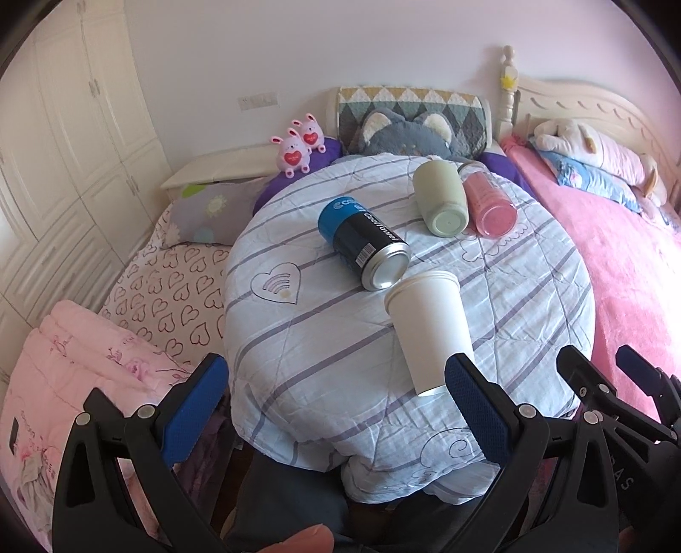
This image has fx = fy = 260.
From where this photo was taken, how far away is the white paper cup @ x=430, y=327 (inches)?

7.8 in

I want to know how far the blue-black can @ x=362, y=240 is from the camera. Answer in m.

0.266 m

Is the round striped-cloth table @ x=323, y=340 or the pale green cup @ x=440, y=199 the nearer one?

the round striped-cloth table

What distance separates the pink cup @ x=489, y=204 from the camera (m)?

0.297 m

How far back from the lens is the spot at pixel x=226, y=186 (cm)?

111.9 cm

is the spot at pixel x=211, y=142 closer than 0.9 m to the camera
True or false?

false

